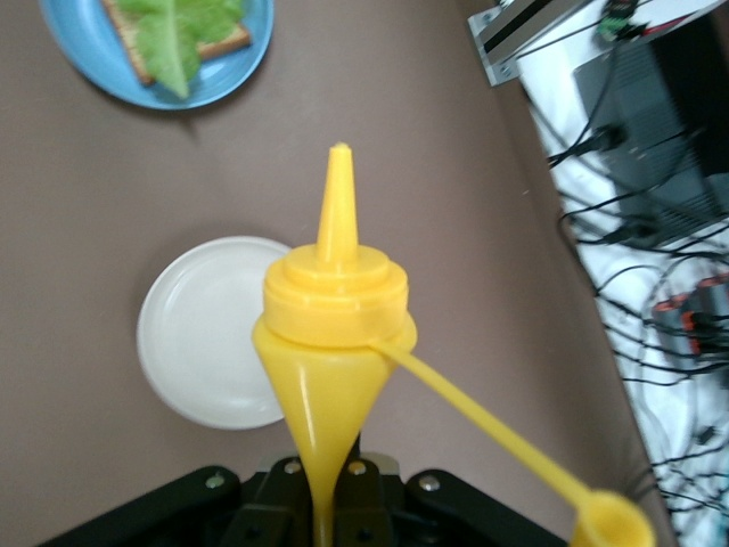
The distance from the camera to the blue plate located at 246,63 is 43.9 cm.
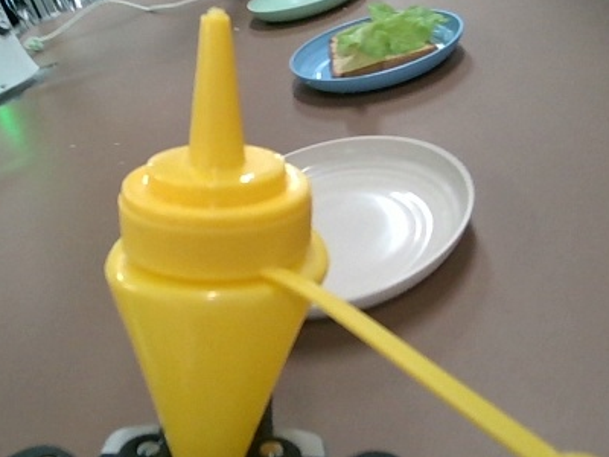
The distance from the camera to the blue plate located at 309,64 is 69.1 cm.
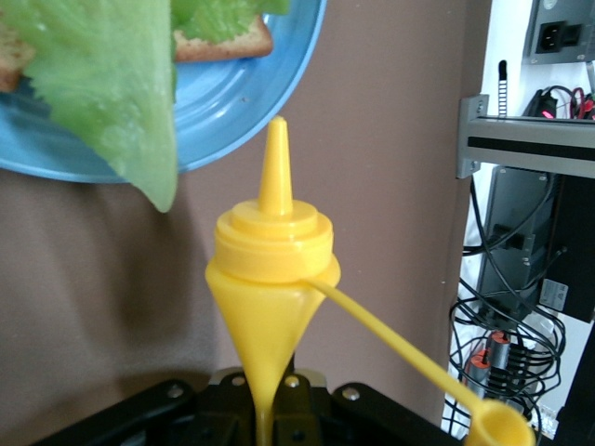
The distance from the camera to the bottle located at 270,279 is 10.5 cm.
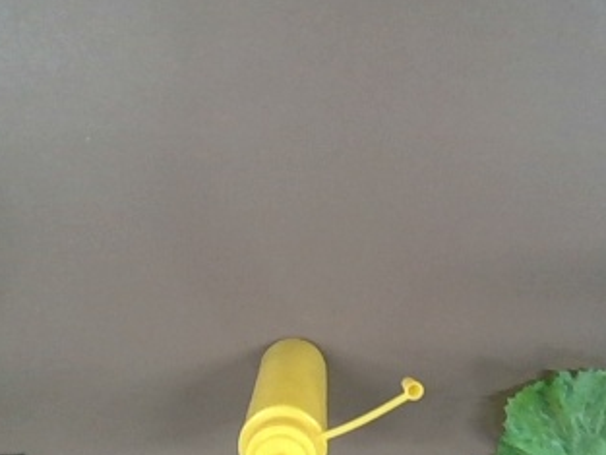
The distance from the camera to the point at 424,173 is 51.8 cm.
